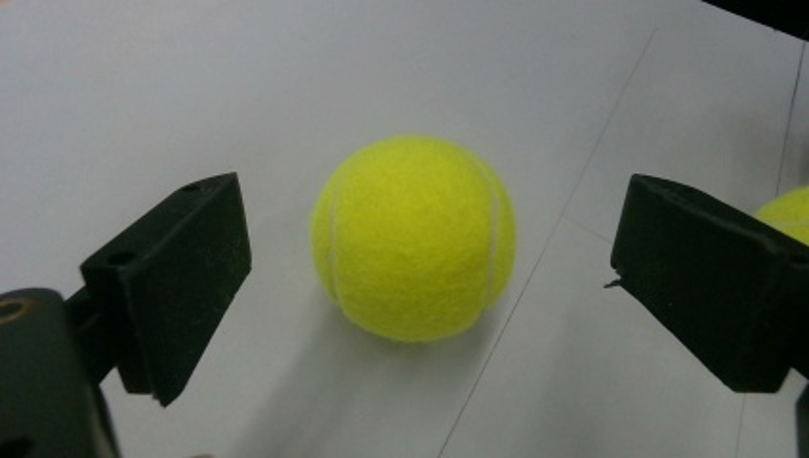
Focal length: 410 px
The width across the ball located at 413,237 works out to 0.060 m.
